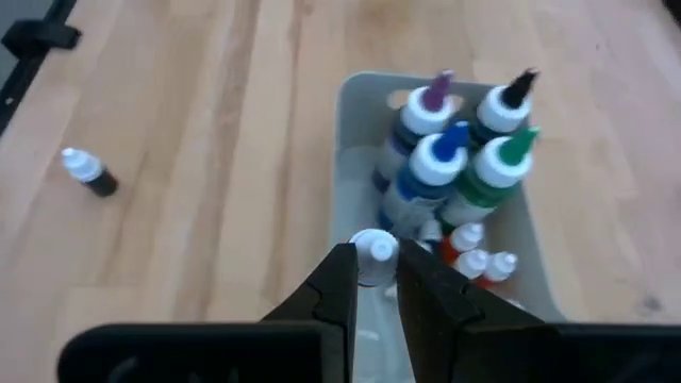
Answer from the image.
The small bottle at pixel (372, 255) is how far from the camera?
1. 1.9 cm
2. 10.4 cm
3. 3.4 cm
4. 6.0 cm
2. 10.4 cm
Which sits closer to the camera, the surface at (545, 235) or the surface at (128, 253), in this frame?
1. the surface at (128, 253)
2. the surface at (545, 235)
1. the surface at (128, 253)
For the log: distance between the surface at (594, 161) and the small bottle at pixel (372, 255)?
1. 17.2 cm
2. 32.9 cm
2. 32.9 cm
